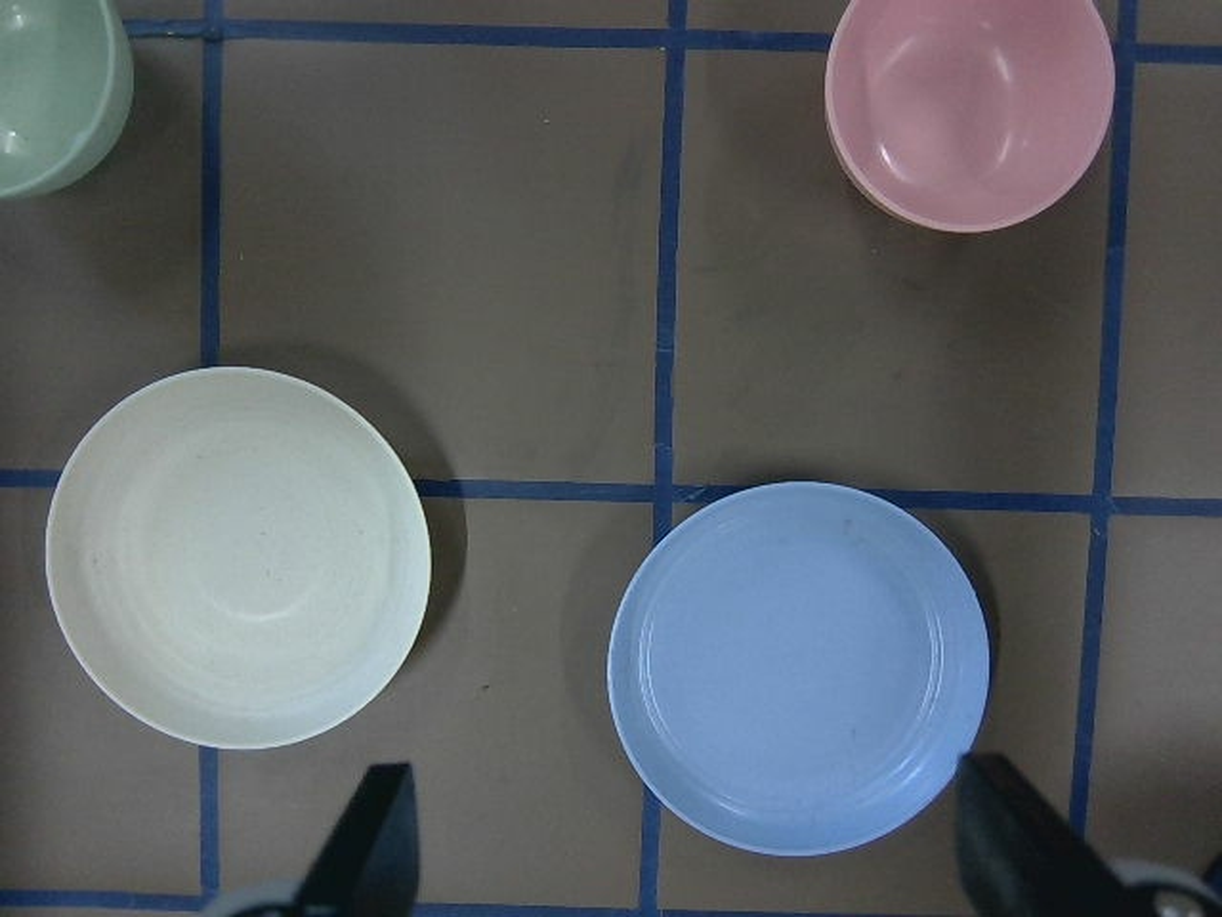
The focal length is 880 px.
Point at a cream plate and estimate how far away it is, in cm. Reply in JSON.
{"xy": [239, 554], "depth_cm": 48.2}
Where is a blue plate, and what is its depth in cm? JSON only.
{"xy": [800, 665], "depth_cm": 48.9}
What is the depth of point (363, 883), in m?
0.12
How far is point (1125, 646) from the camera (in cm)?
49.1
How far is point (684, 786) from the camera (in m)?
0.49
